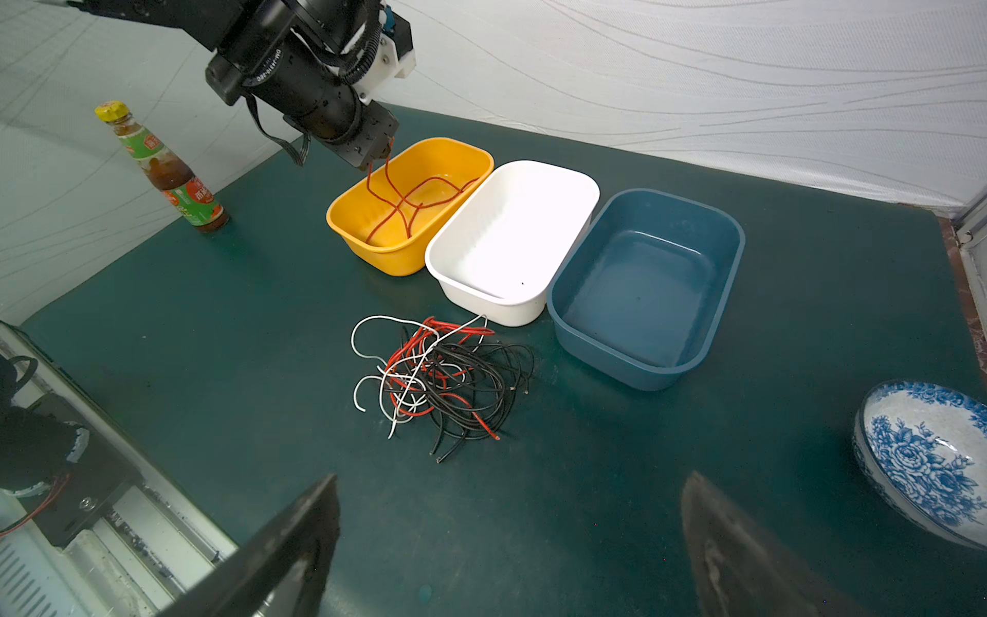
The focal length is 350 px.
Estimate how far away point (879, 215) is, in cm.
49.2
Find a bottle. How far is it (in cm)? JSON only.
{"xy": [165, 173], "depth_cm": 51.9}
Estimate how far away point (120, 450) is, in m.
0.38
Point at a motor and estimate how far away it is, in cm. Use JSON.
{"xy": [278, 60], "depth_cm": 26.4}
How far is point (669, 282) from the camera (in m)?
0.45
